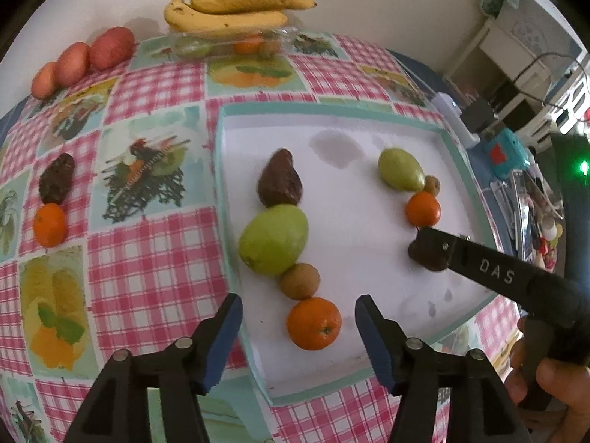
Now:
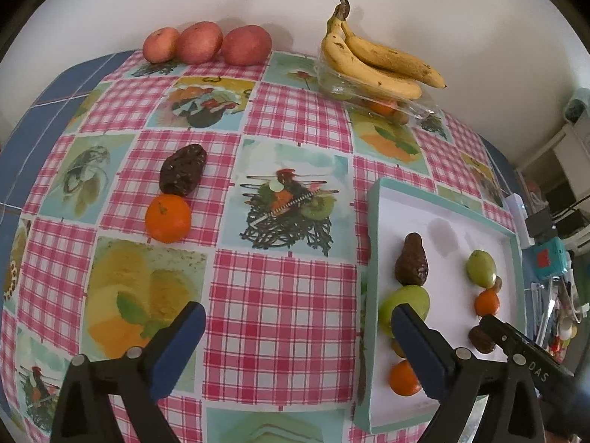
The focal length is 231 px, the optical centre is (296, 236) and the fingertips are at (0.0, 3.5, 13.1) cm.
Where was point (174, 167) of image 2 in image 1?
[44, 180]
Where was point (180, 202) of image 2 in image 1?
[53, 207]
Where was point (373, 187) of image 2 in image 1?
[218, 120]
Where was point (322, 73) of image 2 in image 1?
[174, 41]
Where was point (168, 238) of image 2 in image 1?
[53, 243]
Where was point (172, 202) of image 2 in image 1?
[46, 210]
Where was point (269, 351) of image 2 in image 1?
[143, 321]
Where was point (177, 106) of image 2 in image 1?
[56, 128]
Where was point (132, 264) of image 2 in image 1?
[40, 276]
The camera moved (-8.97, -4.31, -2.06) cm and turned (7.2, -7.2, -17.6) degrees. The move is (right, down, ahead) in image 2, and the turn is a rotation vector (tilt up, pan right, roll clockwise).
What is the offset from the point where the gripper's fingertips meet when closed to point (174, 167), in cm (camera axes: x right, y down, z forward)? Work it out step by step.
Same point in image 1: (44, 180)
Lens distortion: too large to triangulate
Depth by eye ≈ 16.2 cm
Right of the camera ≈ -9.9 cm
Down from the camera ≈ -5.6 cm
Offset = (right, down, depth) − fingertips = (-9.9, -5.6, 16.2) − (0.0, 3.5, 13.1) = (-9.9, -9.1, 3.1) cm
Between the fingers? no
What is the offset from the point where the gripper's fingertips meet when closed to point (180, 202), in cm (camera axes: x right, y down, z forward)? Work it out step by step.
Same point in image 1: (53, 207)
Lens distortion: too large to triangulate
Depth by eye ≈ 16.0 cm
Right of the camera ≈ -8.9 cm
Down from the camera ≈ -2.6 cm
Offset = (right, down, depth) − fingertips = (-8.9, -2.6, 16.0) − (0.0, 3.5, 13.1) = (-8.9, -6.1, 2.9) cm
Between the fingers? no
